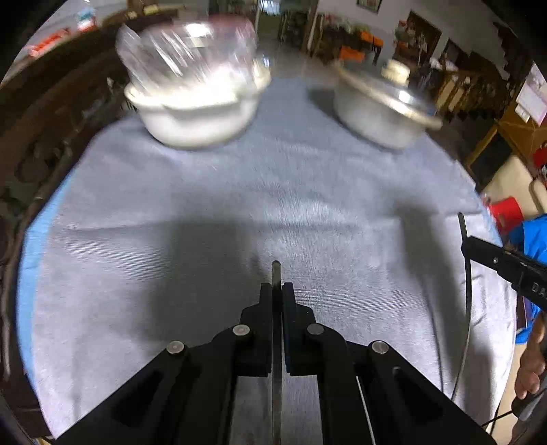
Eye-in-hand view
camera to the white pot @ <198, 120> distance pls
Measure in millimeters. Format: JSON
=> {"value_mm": 186}
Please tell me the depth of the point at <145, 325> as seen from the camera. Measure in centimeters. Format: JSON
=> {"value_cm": 13.5}
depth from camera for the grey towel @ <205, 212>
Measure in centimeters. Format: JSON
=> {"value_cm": 19.3}
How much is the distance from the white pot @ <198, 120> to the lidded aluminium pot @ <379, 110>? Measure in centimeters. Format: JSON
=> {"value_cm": 25.2}
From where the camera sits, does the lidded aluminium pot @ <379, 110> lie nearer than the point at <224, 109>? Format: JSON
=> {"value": false}
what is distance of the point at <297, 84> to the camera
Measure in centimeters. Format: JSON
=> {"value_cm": 40.1}
